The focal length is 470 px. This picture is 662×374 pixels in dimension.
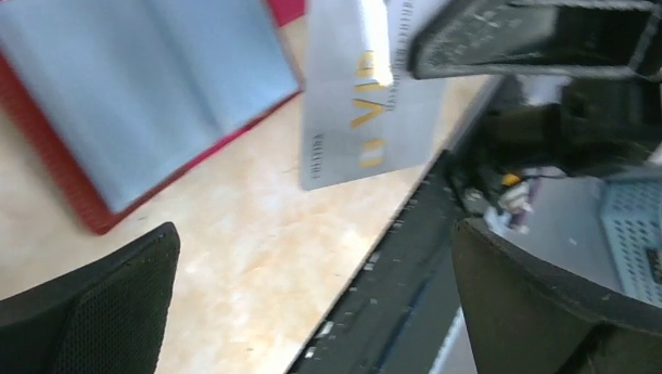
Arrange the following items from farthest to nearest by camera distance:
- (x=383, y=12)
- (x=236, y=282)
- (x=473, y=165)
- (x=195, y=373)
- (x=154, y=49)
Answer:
(x=473, y=165) > (x=236, y=282) > (x=195, y=373) > (x=154, y=49) > (x=383, y=12)

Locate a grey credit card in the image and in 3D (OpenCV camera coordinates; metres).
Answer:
[371,51], at (0.013, -0.043, 0.149)

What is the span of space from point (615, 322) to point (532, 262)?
0.03 meters

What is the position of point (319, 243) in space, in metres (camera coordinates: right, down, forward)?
(-0.008, 0.037, 0.312)

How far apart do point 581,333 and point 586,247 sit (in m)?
0.71

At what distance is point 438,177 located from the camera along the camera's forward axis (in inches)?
16.53

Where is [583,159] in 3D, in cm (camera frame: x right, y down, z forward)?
(21.6, -2.3, 40.4)

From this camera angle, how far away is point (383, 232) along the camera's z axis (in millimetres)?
363

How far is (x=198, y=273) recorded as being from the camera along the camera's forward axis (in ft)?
0.81

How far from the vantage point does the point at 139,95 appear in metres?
0.22

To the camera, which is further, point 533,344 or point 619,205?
point 619,205

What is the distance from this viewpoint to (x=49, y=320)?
0.249 feet

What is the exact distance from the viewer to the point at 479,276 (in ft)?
0.41

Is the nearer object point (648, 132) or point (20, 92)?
point (20, 92)

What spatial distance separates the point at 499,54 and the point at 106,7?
0.17 metres

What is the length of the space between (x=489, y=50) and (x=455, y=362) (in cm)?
33.7

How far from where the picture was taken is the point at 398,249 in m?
0.37

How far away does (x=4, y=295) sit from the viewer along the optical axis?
18.4cm
